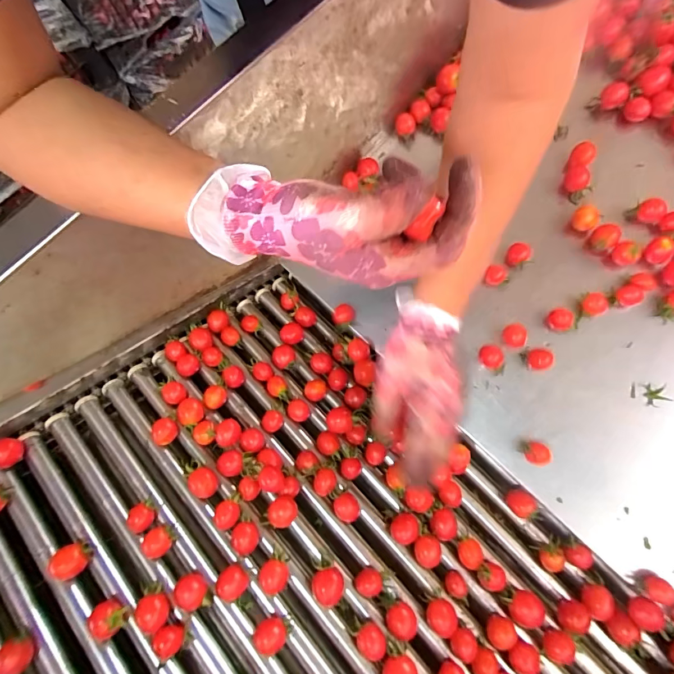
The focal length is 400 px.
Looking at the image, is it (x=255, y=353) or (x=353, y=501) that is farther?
(x=255, y=353)

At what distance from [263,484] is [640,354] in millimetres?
428

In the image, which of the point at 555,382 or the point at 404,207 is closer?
the point at 404,207

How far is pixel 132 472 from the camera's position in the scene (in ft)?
1.380

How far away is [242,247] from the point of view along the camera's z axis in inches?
10.40

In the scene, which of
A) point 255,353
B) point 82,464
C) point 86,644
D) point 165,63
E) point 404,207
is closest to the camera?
point 404,207

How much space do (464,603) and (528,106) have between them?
0.447 meters

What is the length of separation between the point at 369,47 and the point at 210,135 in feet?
0.666

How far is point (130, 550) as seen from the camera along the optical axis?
1.259ft

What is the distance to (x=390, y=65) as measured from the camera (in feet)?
1.507

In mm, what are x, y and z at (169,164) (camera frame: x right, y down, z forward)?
(-111, -114, 263)

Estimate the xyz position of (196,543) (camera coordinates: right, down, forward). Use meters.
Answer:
(-0.138, 0.203, 0.391)

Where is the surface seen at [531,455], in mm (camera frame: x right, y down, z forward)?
(206, 126, 424)

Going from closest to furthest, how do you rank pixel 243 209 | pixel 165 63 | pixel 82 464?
pixel 243 209 < pixel 82 464 < pixel 165 63

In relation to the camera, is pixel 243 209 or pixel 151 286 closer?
pixel 243 209

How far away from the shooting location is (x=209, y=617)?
0.364 meters

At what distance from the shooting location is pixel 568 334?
1.505ft

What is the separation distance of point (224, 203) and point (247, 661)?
391mm

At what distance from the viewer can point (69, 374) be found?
42.2 centimetres

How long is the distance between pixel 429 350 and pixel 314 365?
0.170 metres

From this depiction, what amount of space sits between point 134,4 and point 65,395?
105.1cm

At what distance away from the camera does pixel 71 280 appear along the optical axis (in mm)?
354

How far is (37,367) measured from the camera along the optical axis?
0.391 meters
